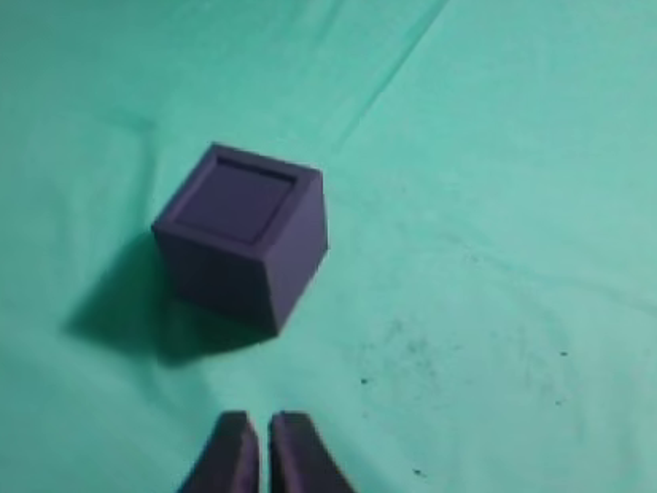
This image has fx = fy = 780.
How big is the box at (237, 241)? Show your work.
Real size ≈ 10.6 cm
Endpoints: (209, 308), (273, 159)
Size in the image = √((273 - 209)² + (308 - 159)²) = 162 px
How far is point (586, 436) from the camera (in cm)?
43.8
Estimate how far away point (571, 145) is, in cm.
58.4
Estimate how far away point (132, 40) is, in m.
0.75
